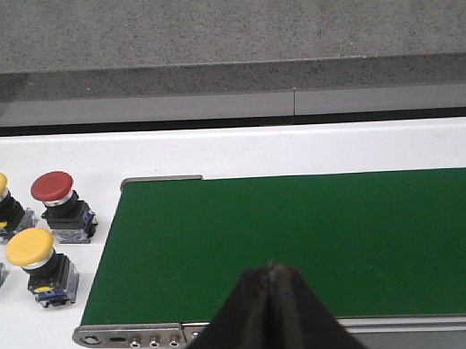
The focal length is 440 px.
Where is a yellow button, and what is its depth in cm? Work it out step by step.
Pixel: (29, 246)
Opposite edges: (7, 246), (51, 246)
Span in the image = 51 - 7 = 44 px
Actual span ≈ 3.6 cm
Distance from the camera = focal length * actual span / span in the image = 440 * 3.6 / 44 = 36.0 cm
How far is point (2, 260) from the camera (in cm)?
45.3
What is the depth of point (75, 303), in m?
0.416
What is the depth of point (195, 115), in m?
0.582
